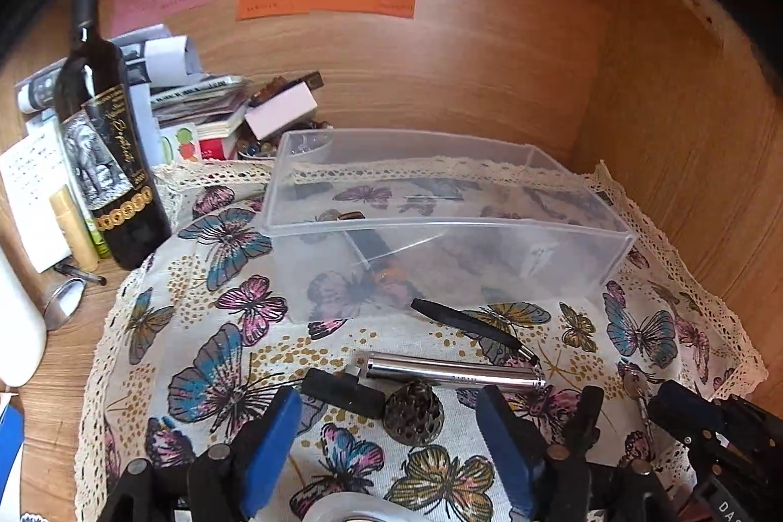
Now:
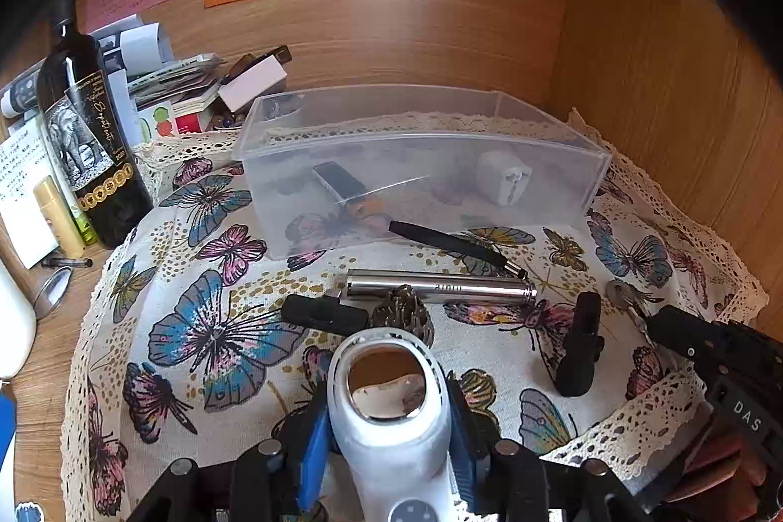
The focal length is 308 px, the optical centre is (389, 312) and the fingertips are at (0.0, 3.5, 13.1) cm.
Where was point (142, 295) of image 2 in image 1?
[160, 338]
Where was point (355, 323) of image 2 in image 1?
[372, 404]
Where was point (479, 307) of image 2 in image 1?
[489, 393]
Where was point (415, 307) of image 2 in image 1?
[430, 404]
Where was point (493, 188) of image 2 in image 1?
[517, 262]
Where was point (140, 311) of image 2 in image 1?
[158, 358]
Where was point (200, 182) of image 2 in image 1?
[221, 214]
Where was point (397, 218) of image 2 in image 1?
[420, 287]
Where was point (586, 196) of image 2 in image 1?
[606, 272]
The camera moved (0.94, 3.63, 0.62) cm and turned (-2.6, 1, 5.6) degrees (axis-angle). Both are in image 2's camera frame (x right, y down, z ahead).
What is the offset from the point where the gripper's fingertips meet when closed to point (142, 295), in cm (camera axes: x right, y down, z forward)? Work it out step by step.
Match in image 1: (160, 338)
Lens distortion: too large to triangulate
Depth ~ 15.3 cm
Right of the camera ~ -16.2 cm
Down from the camera ~ -1.1 cm
Offset = (right, down, depth) - fingertips = (-16.2, -1.1, 15.3) - (0.0, 3.5, 13.1) = (-16.2, -4.6, 2.2) cm
Between the fingers? no
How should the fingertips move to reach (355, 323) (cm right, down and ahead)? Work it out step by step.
Match in image 1: (372, 404)
Lens distortion: small
Corrected for the turn = (372, 404) rotated by (2.6, -1, -5.6) degrees = (375, 391)
Shift in y = 391 - 323 = 68 px
Pixels from centre = 391 - 312 = 79 px
Depth = (focal length * move down - pixels from centre * move ahead) / shift = (308 * 3.63 - 79 * 0.62) / 68 = (1118.04 - 48.98) / 68 = 1069.06 / 68 = 15.7 cm
Right of the camera = (x - centre x) * depth / focal length = (355 - 389) * 15.7 / 308 = -1.7 cm
Down from the camera = (y - centre y) * depth / focal length = (323 - 312) * 15.7 / 308 = 0.6 cm
Offset = (right, down, depth) - fingertips = (-1.7, 0.6, 15.7) - (0.0, 3.5, 13.1) = (-1.7, -2.9, 2.6) cm
Between the fingers? no
